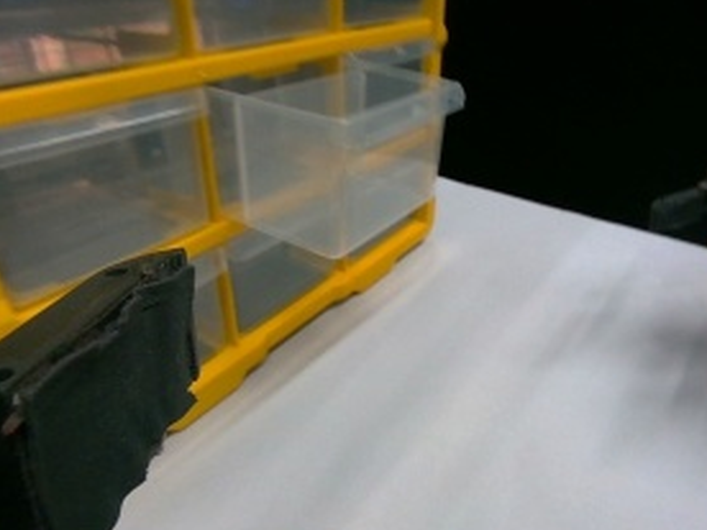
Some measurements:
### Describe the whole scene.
A yellow organizer with clear plastic drawers stands on a white surface, and one of its drawers is pulled out. A dark gripper finger with a ragged edge is at the lower left, and part of another dark object shows at the right edge. The background at the upper right is black.

### Calculate the distance from the pulled-out drawer seen at (x=334, y=157) to the point at (x=436, y=216). No need to be exact. Say it as you would aloud.
Thirty-six centimetres

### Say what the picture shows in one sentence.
The picture shows a yellow-framed storage unit with clear drawers, one of them open, on a white surface with a dark gripper finger in the foreground.

